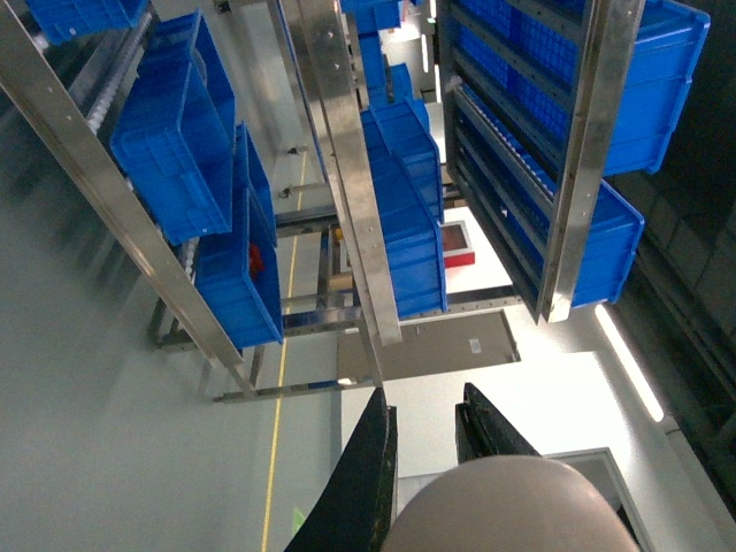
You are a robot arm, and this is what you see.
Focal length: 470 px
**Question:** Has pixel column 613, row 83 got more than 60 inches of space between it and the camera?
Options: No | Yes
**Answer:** No

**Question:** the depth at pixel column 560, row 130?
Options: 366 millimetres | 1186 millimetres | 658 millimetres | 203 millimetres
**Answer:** 1186 millimetres

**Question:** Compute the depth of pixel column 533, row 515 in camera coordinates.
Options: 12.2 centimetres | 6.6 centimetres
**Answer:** 6.6 centimetres

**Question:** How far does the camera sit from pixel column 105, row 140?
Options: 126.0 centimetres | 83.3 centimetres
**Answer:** 126.0 centimetres

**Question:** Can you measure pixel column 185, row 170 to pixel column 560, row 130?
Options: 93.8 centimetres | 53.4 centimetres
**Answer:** 93.8 centimetres

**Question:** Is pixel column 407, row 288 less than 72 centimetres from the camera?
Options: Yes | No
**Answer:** No

